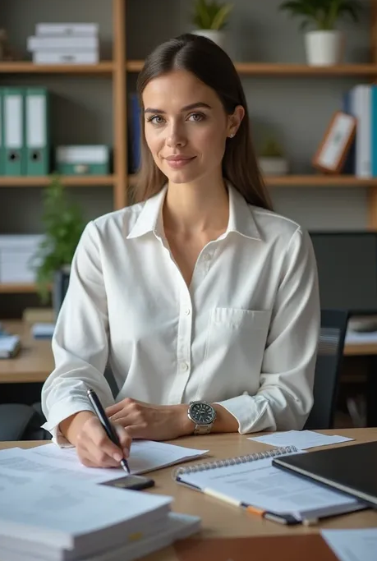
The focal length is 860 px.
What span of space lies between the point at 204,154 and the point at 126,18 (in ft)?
6.88

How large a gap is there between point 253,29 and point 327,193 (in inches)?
30.7

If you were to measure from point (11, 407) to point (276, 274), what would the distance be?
686 millimetres

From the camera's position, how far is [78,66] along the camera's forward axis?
11.2 ft

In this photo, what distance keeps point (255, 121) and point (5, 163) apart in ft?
3.59

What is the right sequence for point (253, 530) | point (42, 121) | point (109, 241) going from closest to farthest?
1. point (253, 530)
2. point (109, 241)
3. point (42, 121)

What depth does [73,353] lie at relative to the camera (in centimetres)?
170

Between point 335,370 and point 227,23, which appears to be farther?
point 227,23

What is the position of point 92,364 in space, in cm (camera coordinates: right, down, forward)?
(-19, 17, 171)

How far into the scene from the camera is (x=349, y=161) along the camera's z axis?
3.63 meters

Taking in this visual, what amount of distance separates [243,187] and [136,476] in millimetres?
907

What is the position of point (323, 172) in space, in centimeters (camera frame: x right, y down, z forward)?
(58, -46, 369)

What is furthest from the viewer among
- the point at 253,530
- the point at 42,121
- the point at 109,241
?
the point at 42,121

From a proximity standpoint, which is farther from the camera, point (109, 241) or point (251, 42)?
point (251, 42)

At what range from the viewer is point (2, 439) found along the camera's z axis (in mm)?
1789

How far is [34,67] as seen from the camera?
3410 mm

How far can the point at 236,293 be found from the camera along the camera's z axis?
181 cm

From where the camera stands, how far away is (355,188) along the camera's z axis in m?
3.83

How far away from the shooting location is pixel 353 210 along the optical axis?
384cm

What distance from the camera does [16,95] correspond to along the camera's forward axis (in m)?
3.40

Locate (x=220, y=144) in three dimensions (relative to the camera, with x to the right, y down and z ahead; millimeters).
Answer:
(68, -289, 1827)

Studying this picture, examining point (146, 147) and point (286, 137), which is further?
point (286, 137)

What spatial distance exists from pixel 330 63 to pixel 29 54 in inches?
49.8
